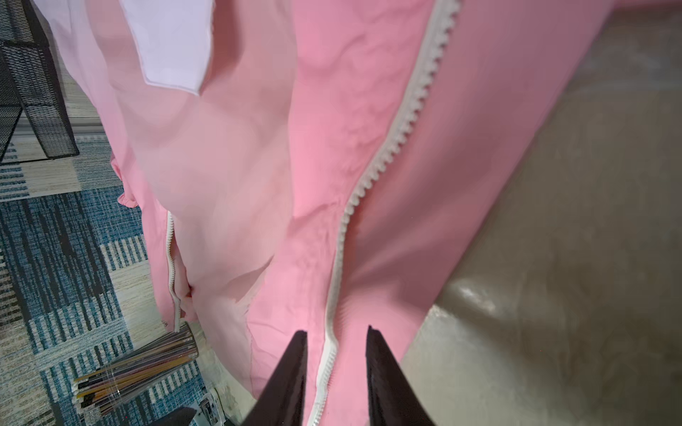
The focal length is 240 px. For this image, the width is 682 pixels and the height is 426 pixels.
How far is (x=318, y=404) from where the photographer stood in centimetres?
16.4

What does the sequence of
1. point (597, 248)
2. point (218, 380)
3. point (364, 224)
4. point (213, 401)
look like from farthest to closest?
point (213, 401) → point (218, 380) → point (364, 224) → point (597, 248)

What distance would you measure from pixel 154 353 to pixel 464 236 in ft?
2.118

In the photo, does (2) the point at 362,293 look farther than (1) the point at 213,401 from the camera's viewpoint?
No

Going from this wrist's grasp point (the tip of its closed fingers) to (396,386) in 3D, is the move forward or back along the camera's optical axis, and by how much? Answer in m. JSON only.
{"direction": "back", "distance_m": 0.028}

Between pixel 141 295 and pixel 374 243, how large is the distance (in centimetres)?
76.8

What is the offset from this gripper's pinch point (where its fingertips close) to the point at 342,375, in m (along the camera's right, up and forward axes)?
(0.004, -0.040, 0.046)

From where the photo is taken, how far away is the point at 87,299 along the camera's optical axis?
0.563m

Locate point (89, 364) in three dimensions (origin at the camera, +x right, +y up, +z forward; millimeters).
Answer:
(-556, -323, 539)

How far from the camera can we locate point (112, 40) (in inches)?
5.70

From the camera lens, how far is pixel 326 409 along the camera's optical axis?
163 millimetres

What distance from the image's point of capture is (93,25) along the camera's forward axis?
0.473 feet

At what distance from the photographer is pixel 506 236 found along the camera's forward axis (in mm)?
76

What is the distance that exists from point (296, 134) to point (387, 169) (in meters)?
0.044

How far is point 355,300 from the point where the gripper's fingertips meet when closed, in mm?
24

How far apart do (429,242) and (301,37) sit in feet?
0.270

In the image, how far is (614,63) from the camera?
2.02 inches

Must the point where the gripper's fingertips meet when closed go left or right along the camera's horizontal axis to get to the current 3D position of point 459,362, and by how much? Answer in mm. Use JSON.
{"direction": "right", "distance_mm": 51}

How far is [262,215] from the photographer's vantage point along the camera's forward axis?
148 millimetres

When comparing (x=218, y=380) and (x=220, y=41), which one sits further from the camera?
(x=218, y=380)

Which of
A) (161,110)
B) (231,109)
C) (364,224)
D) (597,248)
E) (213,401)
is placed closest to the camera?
(597,248)

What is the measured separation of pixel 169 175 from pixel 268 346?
13.9 centimetres

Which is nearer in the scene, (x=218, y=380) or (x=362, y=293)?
(x=362, y=293)

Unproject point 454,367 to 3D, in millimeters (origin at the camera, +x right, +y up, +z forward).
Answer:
(48, -61, 100)

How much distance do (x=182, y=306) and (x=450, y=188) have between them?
0.381 metres

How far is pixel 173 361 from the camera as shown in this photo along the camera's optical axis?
20.00 inches

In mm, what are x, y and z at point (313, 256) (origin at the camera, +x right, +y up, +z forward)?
(-11, -21, 116)
